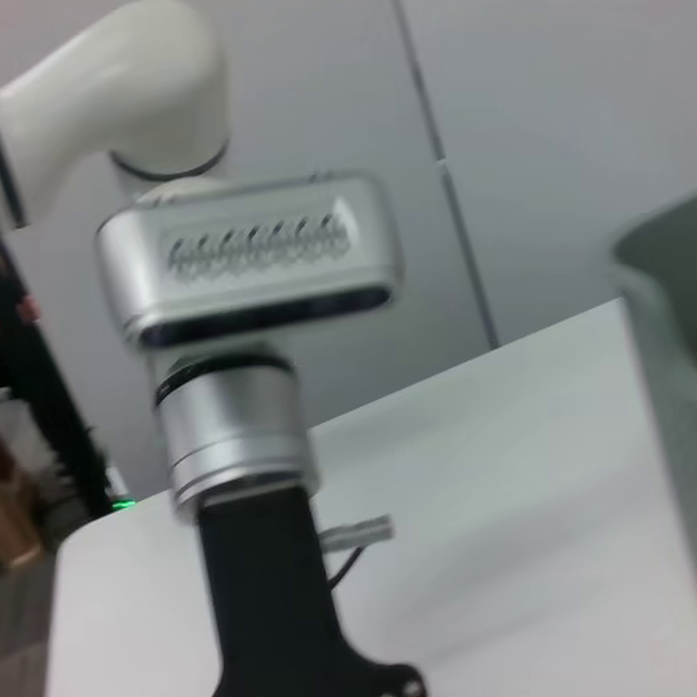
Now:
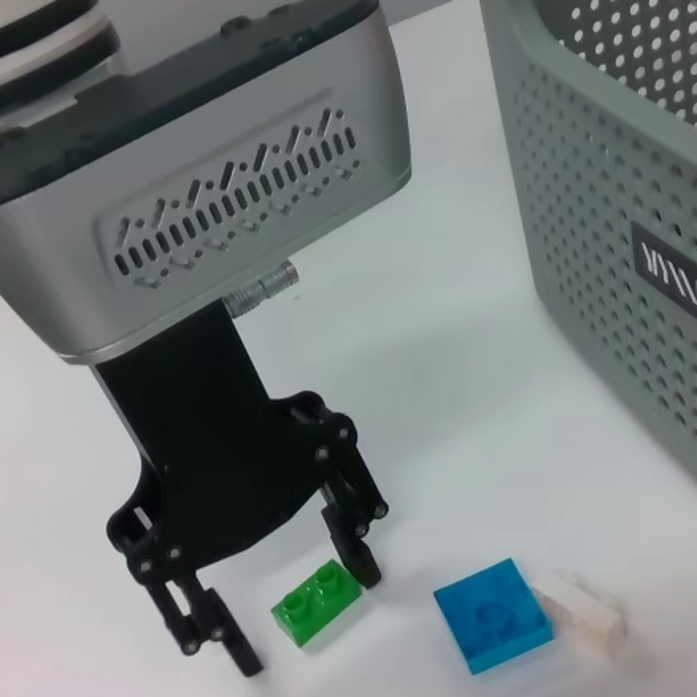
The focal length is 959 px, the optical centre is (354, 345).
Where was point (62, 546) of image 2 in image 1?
out of view
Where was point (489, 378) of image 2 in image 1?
[664, 695]
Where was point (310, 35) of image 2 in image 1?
moved
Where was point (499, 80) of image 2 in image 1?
[653, 410]
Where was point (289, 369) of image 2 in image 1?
[456, 679]
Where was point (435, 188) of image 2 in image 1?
[585, 493]
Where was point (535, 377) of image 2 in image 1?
out of view
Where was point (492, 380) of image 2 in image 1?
out of view
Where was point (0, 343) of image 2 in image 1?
[174, 647]
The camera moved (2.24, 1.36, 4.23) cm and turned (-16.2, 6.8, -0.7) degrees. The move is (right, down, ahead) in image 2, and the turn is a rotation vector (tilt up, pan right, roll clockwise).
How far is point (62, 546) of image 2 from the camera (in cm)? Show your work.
In image 1: out of view, so can't triangulate
Depth by eye ≈ 42.9 cm
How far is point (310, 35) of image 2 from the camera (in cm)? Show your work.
In image 1: it moved, so can't triangulate
Depth by eye ≈ 21.5 cm
